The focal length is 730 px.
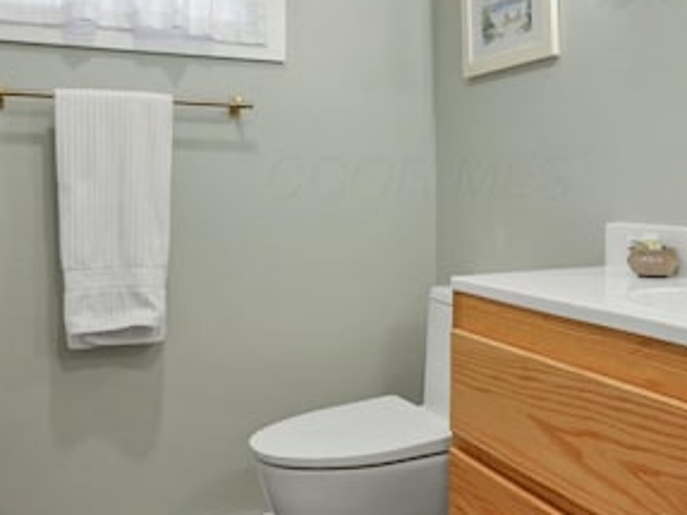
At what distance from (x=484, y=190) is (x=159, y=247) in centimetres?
96

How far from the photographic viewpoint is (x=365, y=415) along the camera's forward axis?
6.62 ft

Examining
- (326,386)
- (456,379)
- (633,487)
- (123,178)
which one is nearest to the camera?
(633,487)

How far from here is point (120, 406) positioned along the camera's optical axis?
2.20 metres

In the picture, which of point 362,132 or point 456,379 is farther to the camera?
point 362,132

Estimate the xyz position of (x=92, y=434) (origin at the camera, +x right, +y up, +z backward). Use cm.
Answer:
(-68, -48, -218)

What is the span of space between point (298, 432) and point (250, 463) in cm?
52

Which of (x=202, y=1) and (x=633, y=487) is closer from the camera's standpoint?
(x=633, y=487)

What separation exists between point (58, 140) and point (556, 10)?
1.35 meters

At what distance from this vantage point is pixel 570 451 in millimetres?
1147

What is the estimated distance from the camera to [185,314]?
2.24 metres

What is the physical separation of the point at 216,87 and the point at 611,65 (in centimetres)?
114

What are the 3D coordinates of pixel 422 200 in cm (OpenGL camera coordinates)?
(27, 20, -247)

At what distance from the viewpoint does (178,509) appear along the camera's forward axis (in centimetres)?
228

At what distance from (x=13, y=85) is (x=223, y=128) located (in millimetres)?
562

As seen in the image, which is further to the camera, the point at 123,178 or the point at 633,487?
the point at 123,178

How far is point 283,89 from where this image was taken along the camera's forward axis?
2.26 m

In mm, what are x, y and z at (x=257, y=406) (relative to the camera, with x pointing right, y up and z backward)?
(-252, -442, -2344)

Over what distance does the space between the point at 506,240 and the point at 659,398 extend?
3.87 feet

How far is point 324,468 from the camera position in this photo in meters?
1.75

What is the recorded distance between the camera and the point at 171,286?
2.22 meters

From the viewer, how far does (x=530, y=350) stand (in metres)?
1.28

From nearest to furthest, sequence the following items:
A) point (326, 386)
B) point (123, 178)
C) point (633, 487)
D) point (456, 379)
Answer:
point (633, 487) → point (456, 379) → point (123, 178) → point (326, 386)
